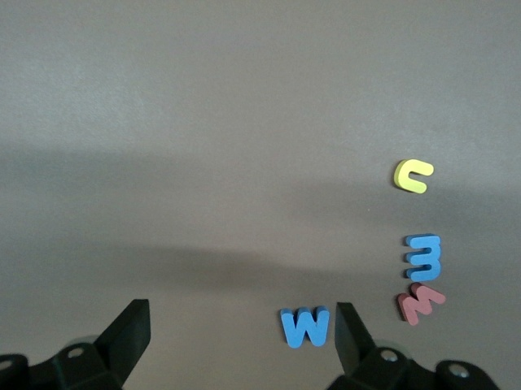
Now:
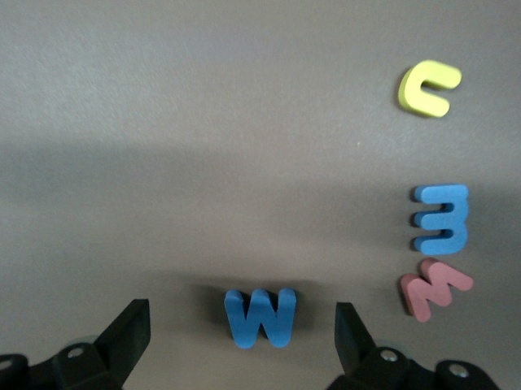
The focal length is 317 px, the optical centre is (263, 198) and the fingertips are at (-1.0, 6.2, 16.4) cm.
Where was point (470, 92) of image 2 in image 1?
[439, 178]
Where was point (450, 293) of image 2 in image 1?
[431, 306]
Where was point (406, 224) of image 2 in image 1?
[400, 260]
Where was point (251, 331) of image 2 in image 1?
[299, 337]
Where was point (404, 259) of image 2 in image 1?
[399, 284]
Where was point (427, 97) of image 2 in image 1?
[413, 182]
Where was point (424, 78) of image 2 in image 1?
[410, 170]
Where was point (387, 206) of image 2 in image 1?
[387, 248]
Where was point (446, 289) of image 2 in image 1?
[428, 303]
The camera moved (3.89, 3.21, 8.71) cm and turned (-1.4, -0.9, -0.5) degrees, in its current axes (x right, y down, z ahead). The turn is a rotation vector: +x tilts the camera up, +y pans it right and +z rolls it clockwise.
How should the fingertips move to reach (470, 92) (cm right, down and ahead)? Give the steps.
Match in image 1: (439, 178)
Lens distortion: small
With the camera's turn undone = (439, 178) rotated by (1.4, 0.9, 0.5) degrees = (446, 172)
Parallax in y = 172 - 92 = 80 px
Pixels from centre = 172 - 198 = -26 px
Depth = (focal length * move down - pixels from centre * move ahead) / parallax = (317 * 3.21 - (-26) * 8.71) / 80 = (1017.57 - (-226.46)) / 80 = 1244.03 / 80 = 15.6 cm
Right of the camera = (x - centre x) * depth / focal length = (470 - 263) * 15.6 / 317 = 10.2 cm
Down from the camera = (y - centre y) * depth / focal length = (92 - 198) * 15.6 / 317 = -5.2 cm
Offset = (right, down, depth) - fingertips = (10.2, -5.2, 15.6) - (-1.0, 6.2, 16.4) = (11.2, -11.4, -0.8) cm
Between the fingers? no
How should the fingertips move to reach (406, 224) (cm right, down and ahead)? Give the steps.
Match in image 1: (400, 260)
Lens distortion: small
With the camera's turn undone = (400, 260) rotated by (1.4, 0.9, 0.5) degrees = (405, 254)
Parallax in y = 254 - 224 = 30 px
Pixels from centre = 254 - 198 = 56 px
Depth = (focal length * move down - pixels from centre * move ahead) / parallax = (317 * 3.21 - 56 * 8.71) / 30 = (1017.57 - 487.76) / 30 = 529.81 / 30 = 17.7 cm
Right of the camera = (x - centre x) * depth / focal length = (406 - 263) * 17.7 / 317 = 8.0 cm
Down from the camera = (y - centre y) * depth / focal length = (224 - 198) * 17.7 / 317 = 1.5 cm
Offset = (right, down, depth) - fingertips = (8.0, 1.5, 17.7) - (-1.0, 6.2, 16.4) = (9.0, -4.7, 1.3) cm
Between the fingers? no
